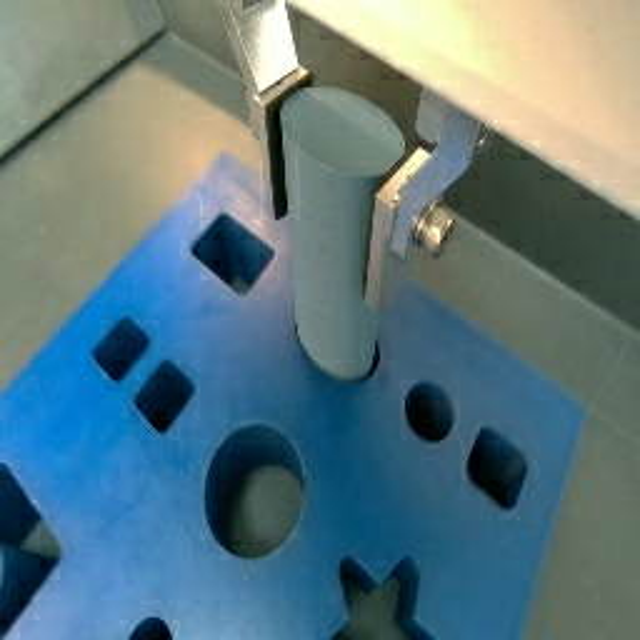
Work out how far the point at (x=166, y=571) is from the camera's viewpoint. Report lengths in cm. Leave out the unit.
15.7
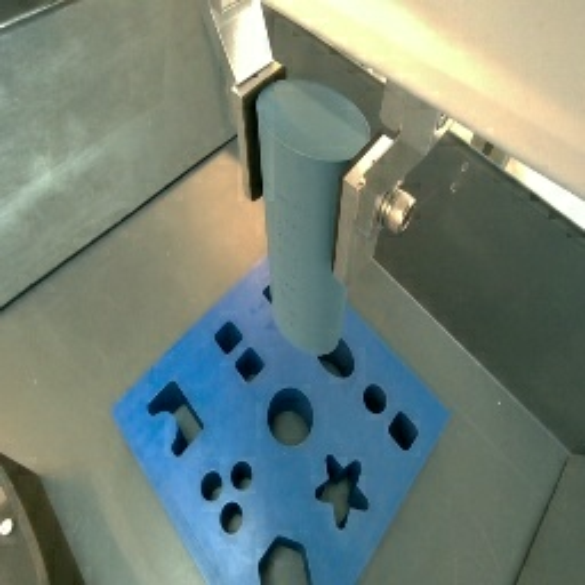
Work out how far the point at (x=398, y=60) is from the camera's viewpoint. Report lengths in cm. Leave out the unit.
7.9
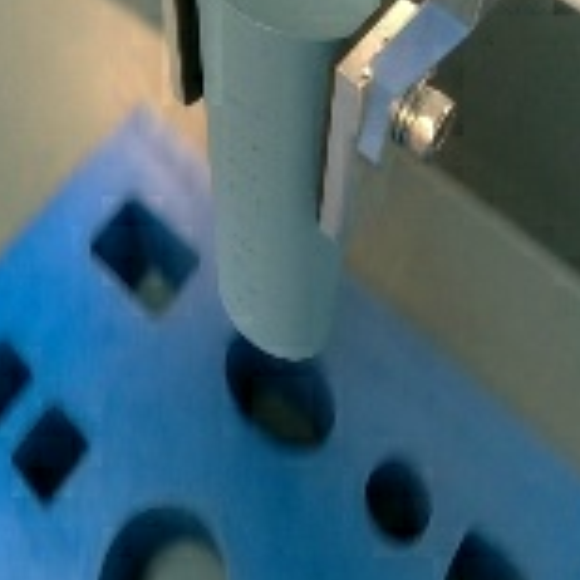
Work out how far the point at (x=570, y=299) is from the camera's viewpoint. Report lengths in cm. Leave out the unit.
29.9
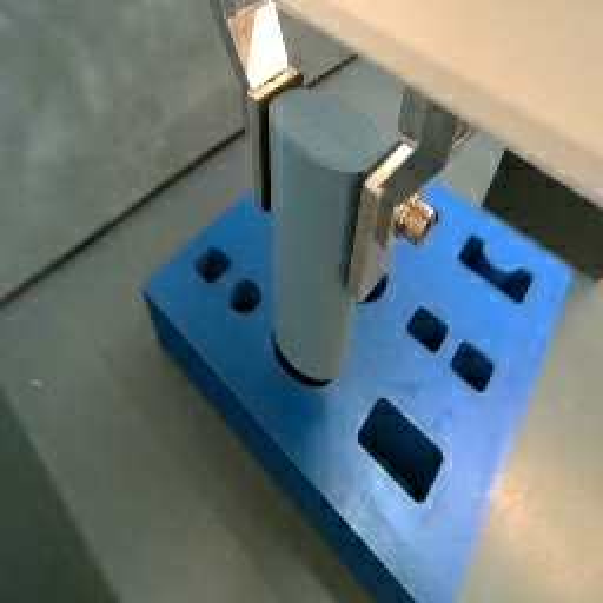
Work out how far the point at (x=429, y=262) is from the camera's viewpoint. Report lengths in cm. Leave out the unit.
28.0
